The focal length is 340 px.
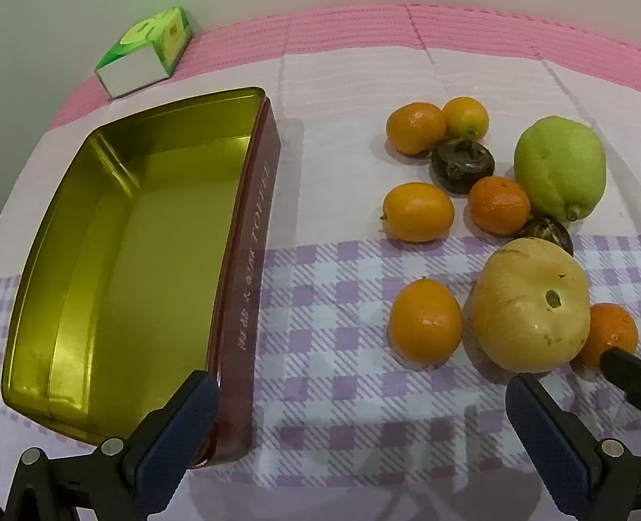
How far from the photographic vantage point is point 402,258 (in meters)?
0.192

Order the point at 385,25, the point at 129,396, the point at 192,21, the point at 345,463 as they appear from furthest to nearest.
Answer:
the point at 192,21
the point at 385,25
the point at 129,396
the point at 345,463

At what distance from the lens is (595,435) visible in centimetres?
12.4

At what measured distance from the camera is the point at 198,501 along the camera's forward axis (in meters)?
0.143

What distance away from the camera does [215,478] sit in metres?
0.149

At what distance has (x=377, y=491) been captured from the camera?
136 mm

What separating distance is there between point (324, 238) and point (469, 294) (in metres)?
0.092

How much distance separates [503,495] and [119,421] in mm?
226

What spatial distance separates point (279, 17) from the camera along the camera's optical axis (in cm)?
38.7

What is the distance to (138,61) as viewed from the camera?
0.321 meters

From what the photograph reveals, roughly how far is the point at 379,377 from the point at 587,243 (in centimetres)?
16.8

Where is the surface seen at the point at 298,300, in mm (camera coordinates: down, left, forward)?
(22, 12, 190)

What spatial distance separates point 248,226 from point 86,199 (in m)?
0.185

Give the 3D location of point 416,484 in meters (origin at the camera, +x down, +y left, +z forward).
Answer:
(0.110, -0.044, 0.134)

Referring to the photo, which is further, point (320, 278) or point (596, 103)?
point (596, 103)

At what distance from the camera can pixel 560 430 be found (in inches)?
2.43

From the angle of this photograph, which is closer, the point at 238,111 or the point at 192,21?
the point at 238,111

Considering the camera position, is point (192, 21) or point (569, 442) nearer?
point (569, 442)

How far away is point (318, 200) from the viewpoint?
222 mm

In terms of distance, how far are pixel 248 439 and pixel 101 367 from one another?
12.0cm

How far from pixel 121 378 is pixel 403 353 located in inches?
6.88

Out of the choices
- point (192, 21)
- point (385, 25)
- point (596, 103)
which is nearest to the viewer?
point (596, 103)

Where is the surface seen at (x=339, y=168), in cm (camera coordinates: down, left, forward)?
(-6.5, -1.3, 23.2)
